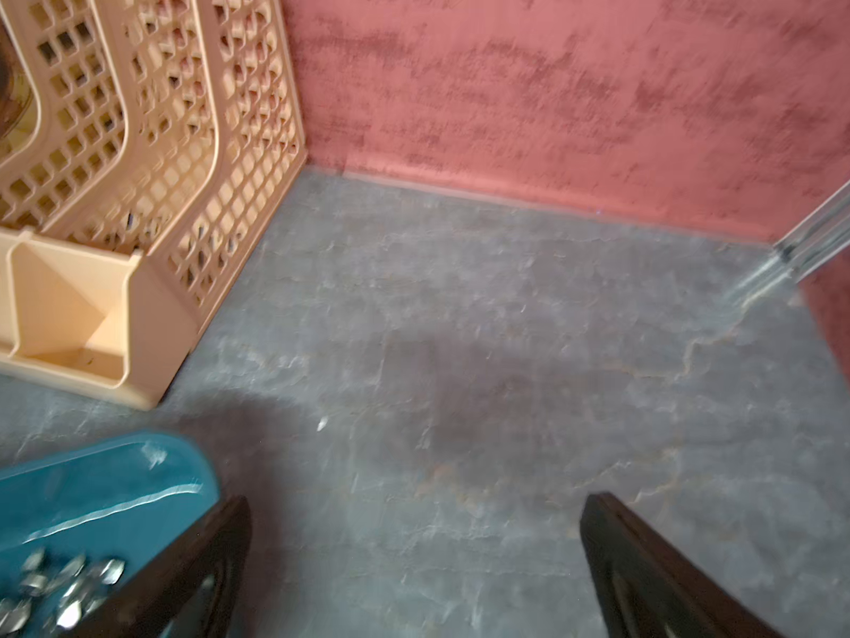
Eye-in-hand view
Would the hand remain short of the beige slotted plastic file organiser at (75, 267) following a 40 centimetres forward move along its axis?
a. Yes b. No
b.
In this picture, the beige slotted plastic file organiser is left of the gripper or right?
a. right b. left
b.
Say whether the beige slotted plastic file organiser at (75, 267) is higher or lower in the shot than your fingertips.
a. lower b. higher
b.
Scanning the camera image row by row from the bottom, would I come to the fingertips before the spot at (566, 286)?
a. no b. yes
b.
